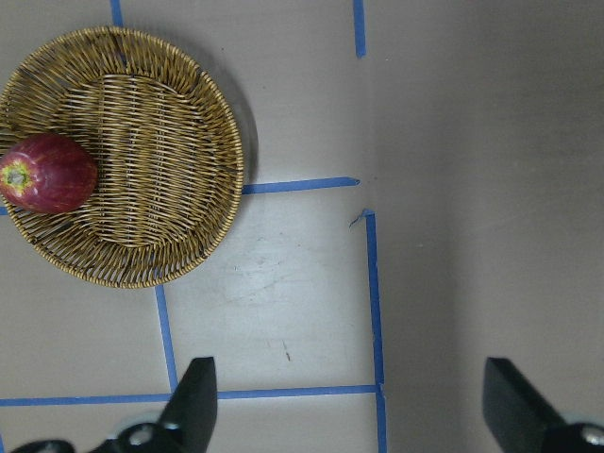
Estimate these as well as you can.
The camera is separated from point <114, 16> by 433 mm.
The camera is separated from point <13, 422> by 534 mm.
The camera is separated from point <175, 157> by 450 mm.
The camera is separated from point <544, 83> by 421 mm.
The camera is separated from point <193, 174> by 452 mm.
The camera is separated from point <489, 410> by 136 mm.
